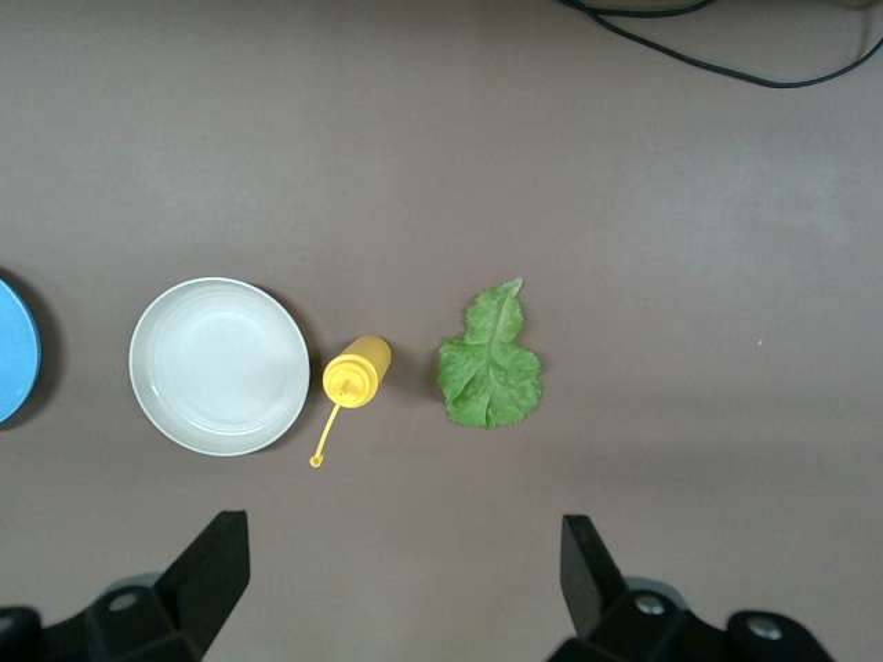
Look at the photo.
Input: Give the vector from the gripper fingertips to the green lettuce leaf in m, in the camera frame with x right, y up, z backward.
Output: (0.059, 0.013, -0.421)
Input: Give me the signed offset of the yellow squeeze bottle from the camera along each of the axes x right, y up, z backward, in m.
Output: (-0.077, -0.036, -0.449)
